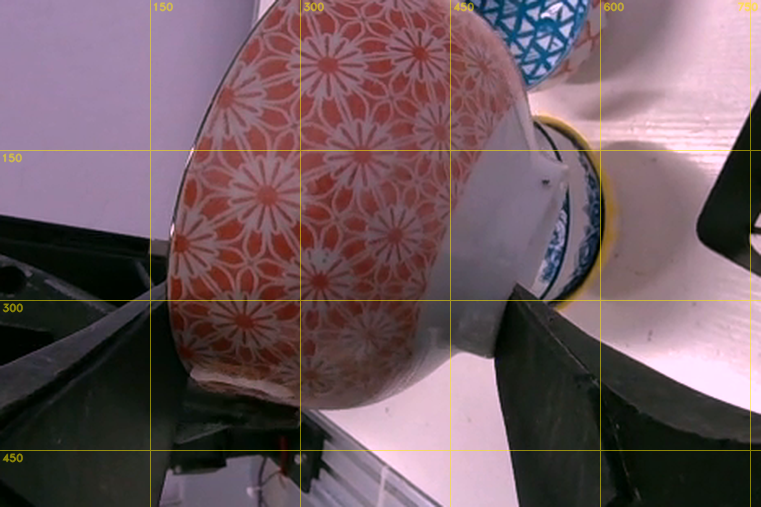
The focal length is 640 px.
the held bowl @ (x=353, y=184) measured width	0.069 m.
